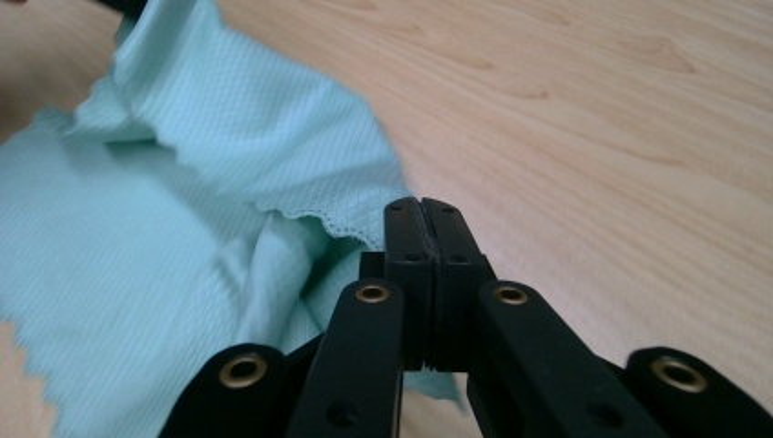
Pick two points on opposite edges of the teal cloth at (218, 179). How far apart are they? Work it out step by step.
Actual size ≈ 15.7 cm
Edge pixels: (31, 371), (320, 77)
Size in the image = sqrt((320 - 31)^2 + (371 - 77)^2) = 412 px
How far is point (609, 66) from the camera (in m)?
0.203
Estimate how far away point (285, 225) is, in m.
0.134
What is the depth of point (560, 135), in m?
0.181
